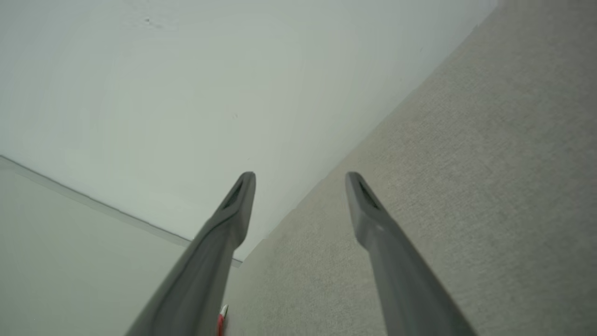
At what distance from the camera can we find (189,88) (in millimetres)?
590

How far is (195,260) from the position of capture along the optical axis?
66 millimetres

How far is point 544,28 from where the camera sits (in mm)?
204

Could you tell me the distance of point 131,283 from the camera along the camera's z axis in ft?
2.558

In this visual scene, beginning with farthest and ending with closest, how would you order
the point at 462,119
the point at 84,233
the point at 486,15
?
the point at 84,233 → the point at 486,15 → the point at 462,119

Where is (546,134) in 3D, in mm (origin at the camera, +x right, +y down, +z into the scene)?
(187, -23, 160)

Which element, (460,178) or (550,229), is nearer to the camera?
(550,229)

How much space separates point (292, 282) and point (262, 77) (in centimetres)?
44.8

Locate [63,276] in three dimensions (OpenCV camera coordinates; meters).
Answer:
(-0.754, 0.359, 0.693)

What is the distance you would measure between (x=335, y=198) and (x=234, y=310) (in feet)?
1.292

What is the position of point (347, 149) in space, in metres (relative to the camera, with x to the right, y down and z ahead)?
(0.140, -0.047, 0.631)

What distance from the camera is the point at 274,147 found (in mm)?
662

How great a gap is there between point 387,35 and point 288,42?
0.210 meters

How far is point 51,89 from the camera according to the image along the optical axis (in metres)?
0.632

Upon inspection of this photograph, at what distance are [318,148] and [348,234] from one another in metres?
0.368

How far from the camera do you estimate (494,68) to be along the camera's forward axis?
0.772 feet

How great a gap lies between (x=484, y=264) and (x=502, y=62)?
21.2 centimetres

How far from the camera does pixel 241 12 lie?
478 millimetres

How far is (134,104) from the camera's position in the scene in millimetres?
635

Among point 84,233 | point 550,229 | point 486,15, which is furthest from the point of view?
point 84,233

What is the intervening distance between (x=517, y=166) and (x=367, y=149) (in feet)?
0.752

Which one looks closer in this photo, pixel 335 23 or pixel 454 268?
pixel 454 268

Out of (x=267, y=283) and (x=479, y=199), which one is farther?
(x=267, y=283)
